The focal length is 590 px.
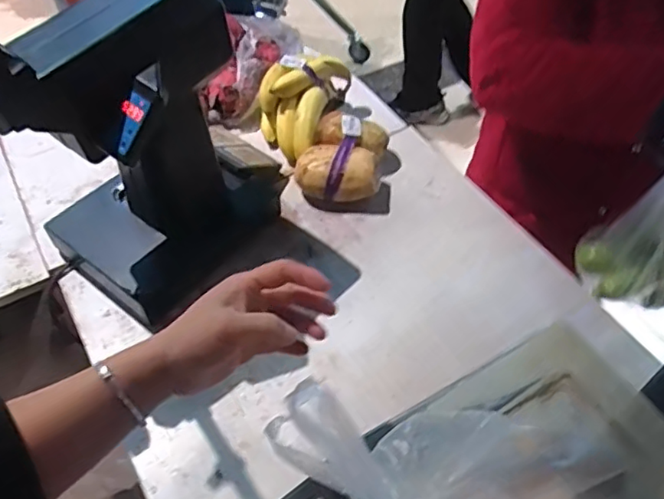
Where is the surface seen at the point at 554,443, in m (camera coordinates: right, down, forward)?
(0.167, 0.146, 0.446)

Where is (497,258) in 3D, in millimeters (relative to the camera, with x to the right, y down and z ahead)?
(232, 13, 829)

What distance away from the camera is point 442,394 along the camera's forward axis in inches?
22.29

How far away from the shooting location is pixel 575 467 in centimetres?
42.8

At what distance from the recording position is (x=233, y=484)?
663 millimetres

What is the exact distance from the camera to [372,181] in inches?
34.74

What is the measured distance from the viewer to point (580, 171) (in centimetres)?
91.8

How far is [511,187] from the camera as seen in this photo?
1015 mm

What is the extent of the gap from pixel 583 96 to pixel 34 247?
2.622 feet

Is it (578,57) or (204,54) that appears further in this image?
(578,57)

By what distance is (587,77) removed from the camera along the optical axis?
29.86 inches

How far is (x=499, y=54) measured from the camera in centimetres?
77.0

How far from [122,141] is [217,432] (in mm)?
348

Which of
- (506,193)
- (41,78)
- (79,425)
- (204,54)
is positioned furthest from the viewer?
(506,193)

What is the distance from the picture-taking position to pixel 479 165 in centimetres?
113.2

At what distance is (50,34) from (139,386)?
0.366 m

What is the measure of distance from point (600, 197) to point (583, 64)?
28.1cm

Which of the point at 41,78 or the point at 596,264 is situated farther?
the point at 596,264

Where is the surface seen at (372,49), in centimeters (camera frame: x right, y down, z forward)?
(15.2, -74.9, 222.2)

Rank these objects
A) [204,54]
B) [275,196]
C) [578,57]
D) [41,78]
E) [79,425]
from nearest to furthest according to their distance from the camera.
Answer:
[79,425]
[41,78]
[204,54]
[578,57]
[275,196]

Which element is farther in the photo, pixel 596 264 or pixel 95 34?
pixel 596 264

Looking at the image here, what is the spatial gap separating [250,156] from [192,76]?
0.850ft

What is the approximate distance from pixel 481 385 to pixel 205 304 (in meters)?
0.280
